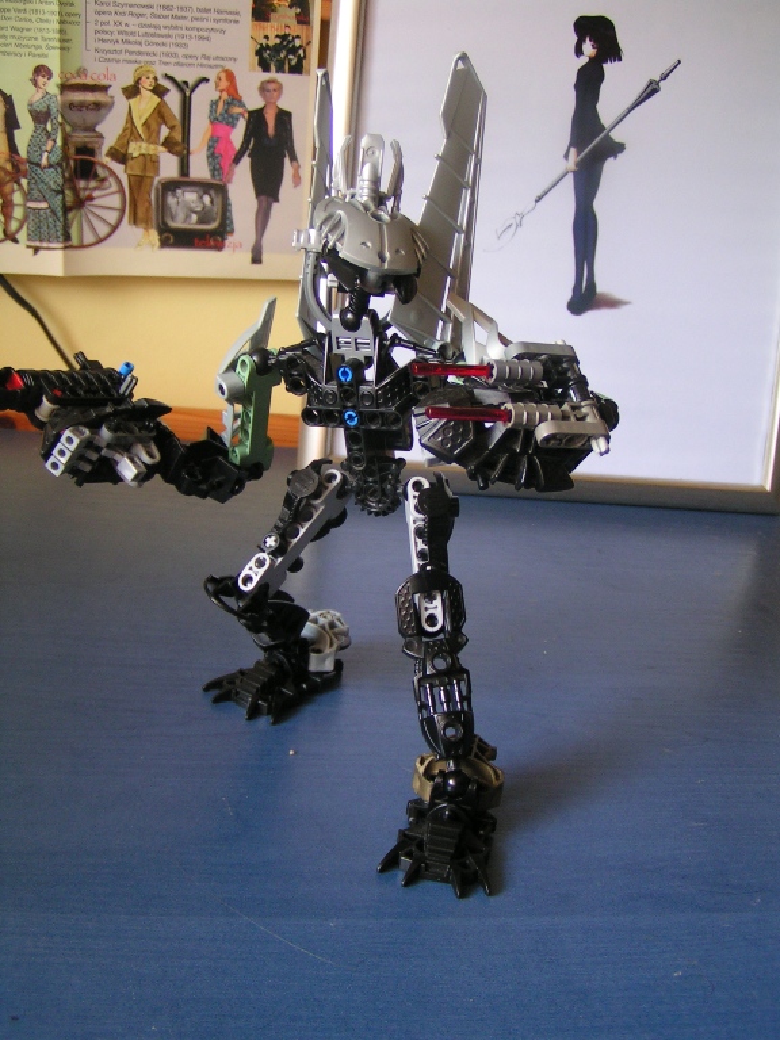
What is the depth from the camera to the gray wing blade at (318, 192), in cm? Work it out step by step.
Edges: (317, 72), (310, 338)
Actual span parallel to the image plane ~ 10.3 cm
Span in pixels = sqrt((317 - 310)**2 + (338 - 72)**2) = 266 px
Focal length ~ 1140 px
Depth = focal length * actual span / span in pixels = 1140 * 10.3 / 266 = 44.1 cm
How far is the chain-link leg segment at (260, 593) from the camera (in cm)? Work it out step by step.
Edges: (289, 476), (286, 713)
Actual span parallel to the image plane ~ 9.2 cm
Span in pixels = sqrt((289 - 286)**2 + (713 - 476)**2) = 237 px
Depth = focal length * actual span / span in pixels = 1140 * 9.2 / 237 = 44.3 cm
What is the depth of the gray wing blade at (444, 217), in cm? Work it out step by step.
Edges: (474, 69), (416, 342)
Actual span parallel to the image plane ~ 10.4 cm
Span in pixels = sqrt((474 - 416)**2 + (342 - 69)**2) = 279 px
Depth = focal length * actual span / span in pixels = 1140 * 10.4 / 279 = 42.5 cm
